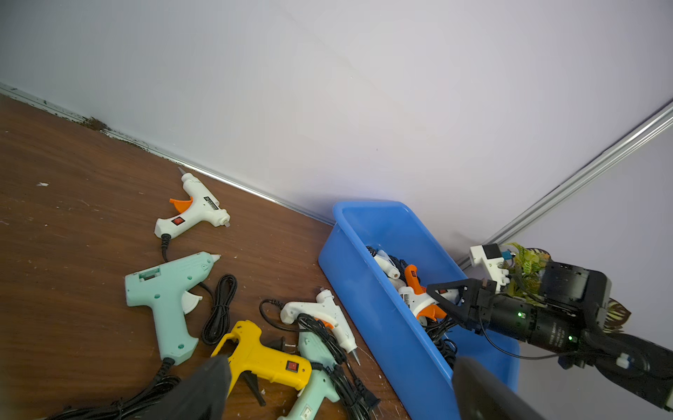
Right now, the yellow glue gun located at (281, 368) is twenty-three centimetres from the gripper tips.
